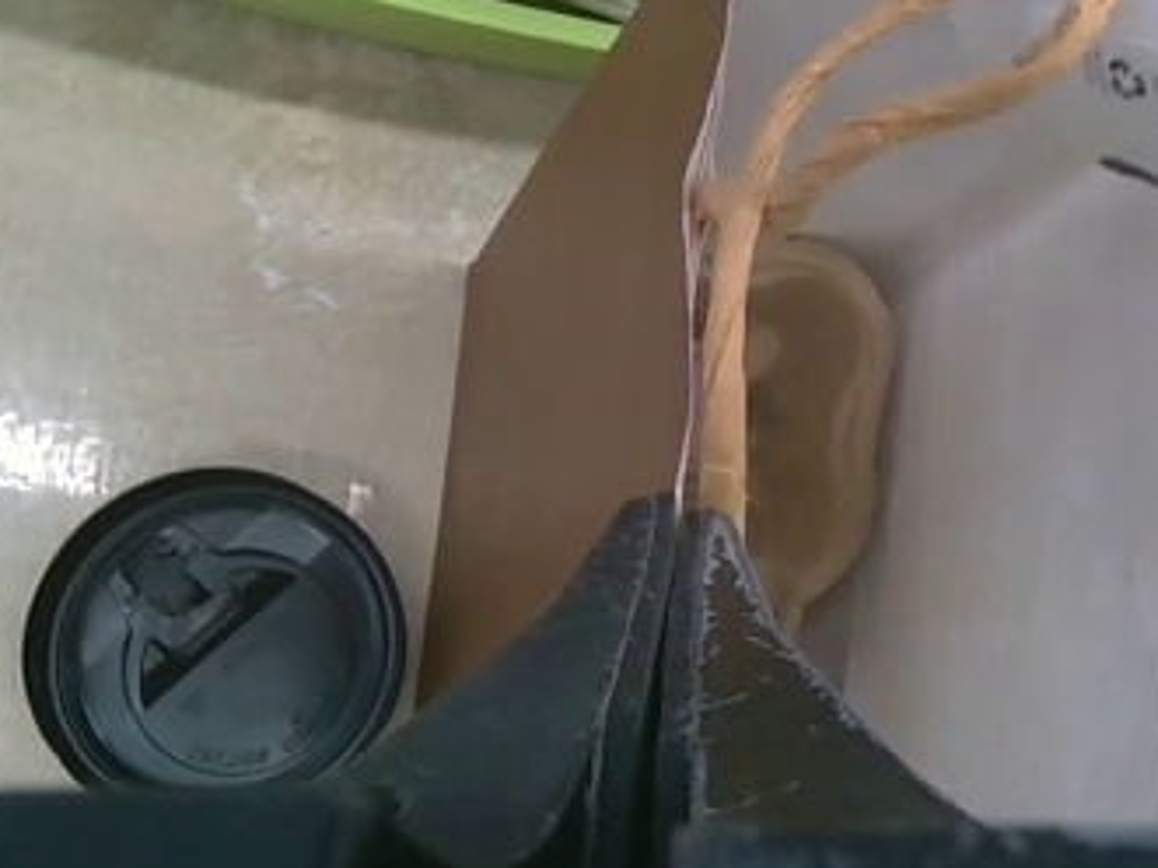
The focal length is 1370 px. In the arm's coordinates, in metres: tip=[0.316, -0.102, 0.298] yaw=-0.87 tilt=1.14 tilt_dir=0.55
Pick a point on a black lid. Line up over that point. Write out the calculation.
Black lid: at (215, 635)
Where the gripper would land: (417, 640)
Offset right in the image ~ -0.053 m
Offset up in the image ~ 0.000 m
Image right, in the arm's axes = (cos(yaw), sin(yaw)) = (cos(-0.87), sin(-0.87)) = (0.645, -0.764)
Image up, in the arm's axes = (-sin(yaw), cos(yaw)) = (0.764, 0.645)
Move = offset right * image right + offset up * image up = -0.053 * (0.645, -0.764) + 0.000 * (0.764, 0.645) = (-0.034, 0.040) m
Target = tip + move = (0.316, -0.102) + (-0.034, 0.040) = (0.282, -0.062) m
Distance to move = sqrt((-0.034)**2 + 0.040**2) = 0.052 m
Already lined up (within 0.02 m)? 0.052 >= 0.02, so no
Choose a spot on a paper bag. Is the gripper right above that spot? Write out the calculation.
Paper bag: at (1047, 628)
Where the gripper would land: (417, 640)
Offset right in the image ~ 0.117 m
Offset up in the image ~ -0.001 m
Image right, in the arm's axes = (cos(yaw), sin(yaw)) = (cos(-0.87), sin(-0.87)) = (0.645, -0.764)
Image up, in the arm's axes = (-sin(yaw), cos(yaw)) = (0.764, 0.645)
Move = offset right * image right + offset up * image up = 0.117 * (0.645, -0.764) + (-0.001) * (0.764, 0.645) = (0.075, -0.090) m
Target = tip + move = (0.316, -0.102) + (0.075, -0.090) = (0.391, -0.192) m
Distance to move = sqrt(0.075**2 + (-0.090)**2) = 0.117 m
Lined up (within 0.02 m)? 0.117 >= 0.02, so no
